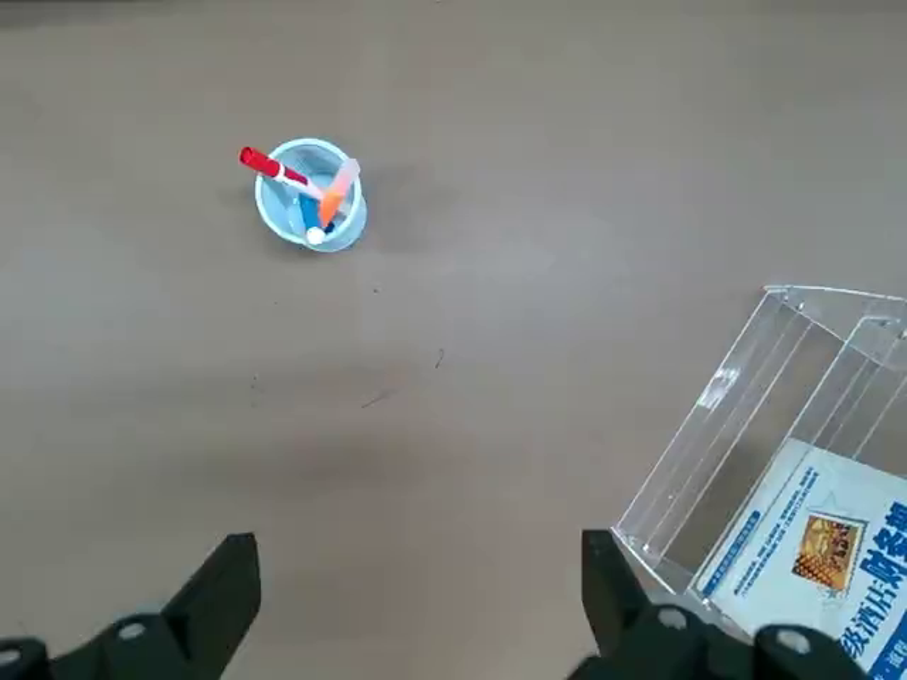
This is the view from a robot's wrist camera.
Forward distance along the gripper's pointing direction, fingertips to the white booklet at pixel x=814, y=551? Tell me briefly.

272 millimeters or so.

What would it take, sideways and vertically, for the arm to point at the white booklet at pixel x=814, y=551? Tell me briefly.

Adjust 299 millimeters to the right and 148 millimeters down.

